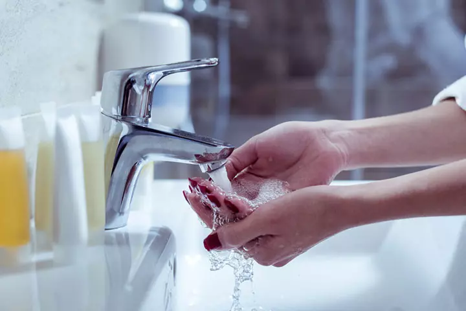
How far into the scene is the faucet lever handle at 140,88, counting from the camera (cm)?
70
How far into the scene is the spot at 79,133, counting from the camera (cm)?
73
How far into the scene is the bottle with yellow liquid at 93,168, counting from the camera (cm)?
74
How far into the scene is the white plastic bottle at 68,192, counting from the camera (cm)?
70
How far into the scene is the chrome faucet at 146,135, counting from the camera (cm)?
71
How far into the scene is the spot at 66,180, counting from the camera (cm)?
70
